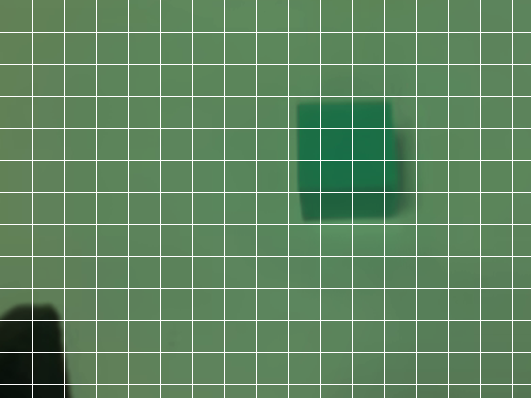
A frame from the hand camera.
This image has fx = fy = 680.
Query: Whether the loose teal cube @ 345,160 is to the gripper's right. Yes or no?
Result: Yes.
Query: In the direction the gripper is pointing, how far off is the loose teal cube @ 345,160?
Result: Approximately 202 millimetres.
